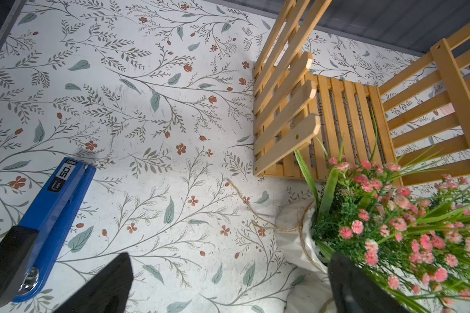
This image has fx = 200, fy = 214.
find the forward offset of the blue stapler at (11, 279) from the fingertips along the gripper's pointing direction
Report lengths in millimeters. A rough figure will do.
roughly 53 mm
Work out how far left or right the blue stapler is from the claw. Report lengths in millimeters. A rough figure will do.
204 mm left
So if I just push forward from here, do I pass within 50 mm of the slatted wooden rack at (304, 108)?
no
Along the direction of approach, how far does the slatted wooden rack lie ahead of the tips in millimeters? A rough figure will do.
roughly 146 mm
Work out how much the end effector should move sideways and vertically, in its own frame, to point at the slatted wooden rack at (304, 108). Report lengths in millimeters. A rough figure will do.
80 mm right and 26 mm up
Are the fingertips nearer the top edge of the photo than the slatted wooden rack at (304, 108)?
no
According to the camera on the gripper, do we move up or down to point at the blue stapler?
down
